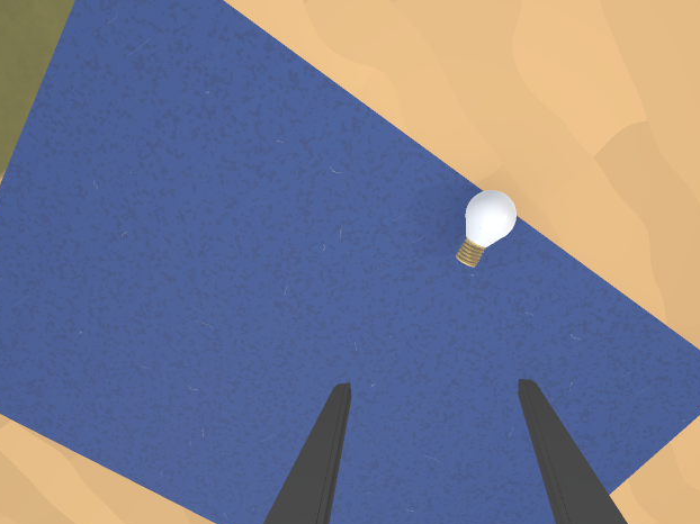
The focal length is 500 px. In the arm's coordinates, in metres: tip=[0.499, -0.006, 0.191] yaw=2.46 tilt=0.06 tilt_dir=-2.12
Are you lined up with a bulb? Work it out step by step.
Bulb: pixel (485, 224)
Where the gripper would land: (426, 210)
Error right in the image ≈ 0.027 m
Error up in the image ≈ -0.001 m
Image right, in the arm's axes = (cos(yaw), sin(yaw)) = (cos(2.46), sin(2.46)) = (-0.777, 0.630)
Image up, in the arm's axes = (-sin(yaw), cos(yaw)) = (-0.630, -0.777)
Move = error right · image right + error up · image up = 0.027 · (-0.777, 0.630) + (-0.001) · (-0.630, -0.777) = (-0.020, 0.018) m
New position = tip + move = (0.499, -0.006) + (-0.020, 0.018) = (0.479, 0.012) m
Length of the move = √((-0.020)² + 0.018²) = 0.027 m
Lined up (within 0.02 m)? 0.027 ≥ 0.02, so no
